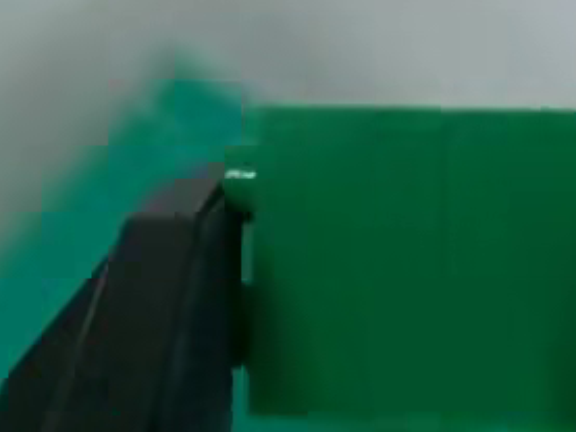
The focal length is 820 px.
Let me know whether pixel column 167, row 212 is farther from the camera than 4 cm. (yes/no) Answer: yes
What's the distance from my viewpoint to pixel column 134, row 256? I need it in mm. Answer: approx. 77 mm
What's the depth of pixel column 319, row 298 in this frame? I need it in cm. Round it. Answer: approx. 9 cm
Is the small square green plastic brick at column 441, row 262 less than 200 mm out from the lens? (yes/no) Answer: yes
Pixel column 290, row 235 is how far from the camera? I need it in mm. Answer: approx. 86 mm
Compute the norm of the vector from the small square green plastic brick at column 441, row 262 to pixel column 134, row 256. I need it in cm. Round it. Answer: approx. 3 cm
